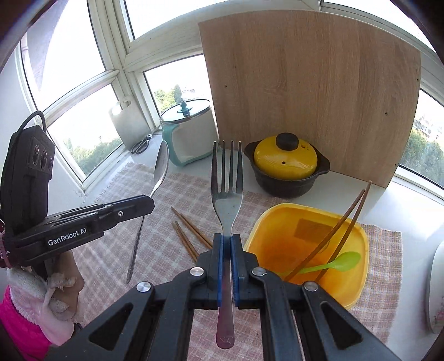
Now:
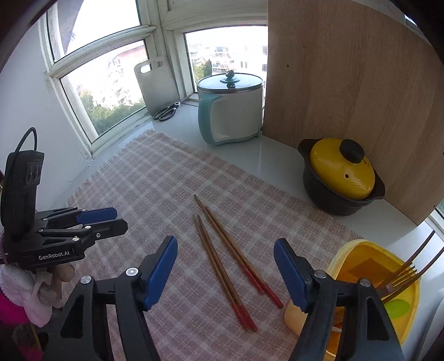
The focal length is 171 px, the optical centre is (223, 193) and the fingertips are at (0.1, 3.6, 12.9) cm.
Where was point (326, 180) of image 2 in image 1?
[269, 172]
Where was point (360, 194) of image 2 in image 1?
[303, 174]
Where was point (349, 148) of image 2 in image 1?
[284, 140]
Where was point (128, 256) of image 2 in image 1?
[127, 265]
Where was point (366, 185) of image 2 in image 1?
[308, 164]
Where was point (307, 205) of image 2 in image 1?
[262, 195]
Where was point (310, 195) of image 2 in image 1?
[263, 187]
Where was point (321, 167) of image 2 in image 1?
[263, 163]
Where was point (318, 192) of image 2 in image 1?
[267, 183]
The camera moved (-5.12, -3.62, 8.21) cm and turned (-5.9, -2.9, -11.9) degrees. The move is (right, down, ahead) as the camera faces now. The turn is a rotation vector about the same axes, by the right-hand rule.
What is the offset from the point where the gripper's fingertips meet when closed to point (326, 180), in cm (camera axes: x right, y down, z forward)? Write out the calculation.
Match in image 1: (269, 172)
Lens distortion: too large to triangulate
Depth ≈ 24.4 cm
Right of the camera ≈ 17.0 cm
Down from the camera ≈ -2.0 cm
Offset = (right, down, depth) - fingertips = (17.0, -2.0, 24.4) - (0.1, 3.6, 12.9) = (16.9, -5.6, 11.5) cm
Between the fingers? no
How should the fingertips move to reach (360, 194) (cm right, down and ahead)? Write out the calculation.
Match in image 1: (303, 174)
Lens distortion: too large to triangulate
Depth ≈ 21.8 cm
Right of the camera ≈ 22.8 cm
Down from the camera ≈ 0.3 cm
Offset = (right, down, depth) - fingertips = (22.8, 0.3, 21.8) - (0.1, 3.6, 12.9) = (22.7, -3.3, 8.9) cm
Between the fingers? no
